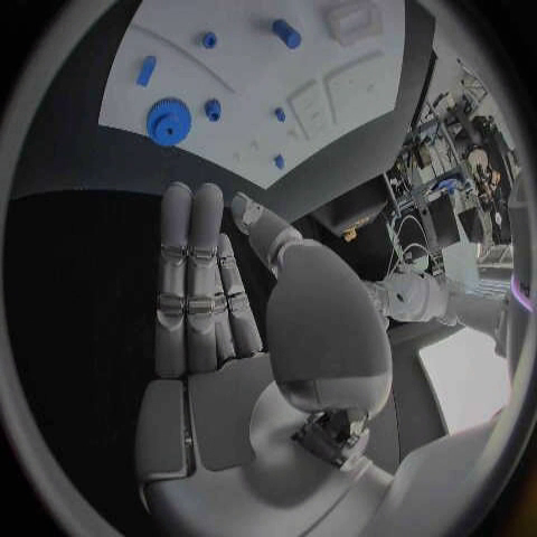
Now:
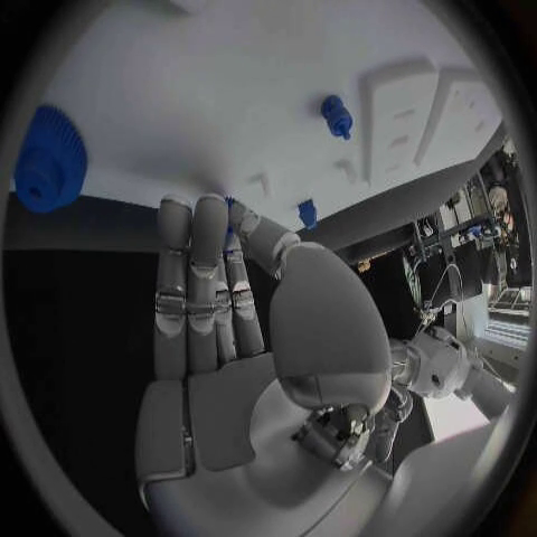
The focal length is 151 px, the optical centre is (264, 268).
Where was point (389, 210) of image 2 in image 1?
[343, 163]
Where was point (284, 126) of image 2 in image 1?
[262, 121]
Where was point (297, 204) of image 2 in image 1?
[273, 158]
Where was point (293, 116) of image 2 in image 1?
[265, 117]
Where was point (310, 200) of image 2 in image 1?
[280, 155]
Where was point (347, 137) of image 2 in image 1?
[284, 121]
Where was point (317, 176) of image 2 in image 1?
[280, 140]
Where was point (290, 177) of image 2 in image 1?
[267, 142]
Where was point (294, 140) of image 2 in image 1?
[267, 126]
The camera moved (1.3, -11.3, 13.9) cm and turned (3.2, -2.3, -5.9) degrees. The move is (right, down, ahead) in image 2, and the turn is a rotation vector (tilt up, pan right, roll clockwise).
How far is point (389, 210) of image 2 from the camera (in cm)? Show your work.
Match in image 1: (343, 163)
Lens distortion: too large to triangulate
Depth ≈ 25.6 cm
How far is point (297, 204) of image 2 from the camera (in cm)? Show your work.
Match in image 1: (273, 158)
Lens distortion: too large to triangulate
Depth ≈ 16.9 cm
